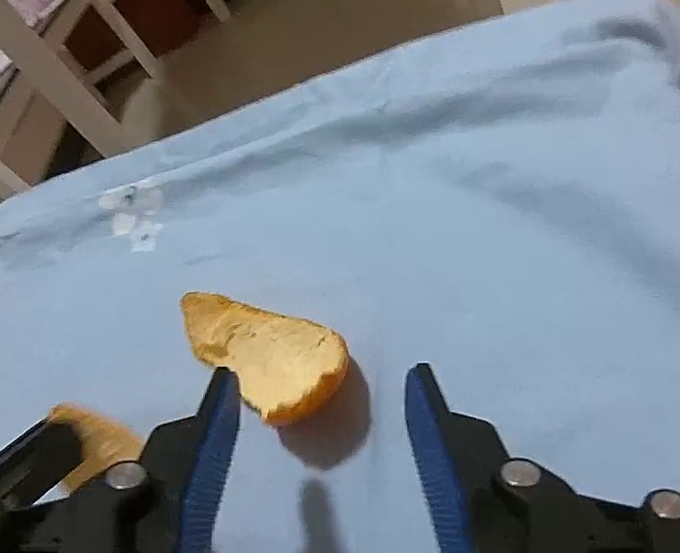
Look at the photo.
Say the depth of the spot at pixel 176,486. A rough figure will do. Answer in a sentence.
It's roughly 80 millimetres from the lens.
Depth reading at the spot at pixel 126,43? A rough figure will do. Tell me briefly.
1448 millimetres from the camera.
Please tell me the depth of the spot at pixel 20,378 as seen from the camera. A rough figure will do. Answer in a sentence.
It's roughly 248 millimetres from the lens.
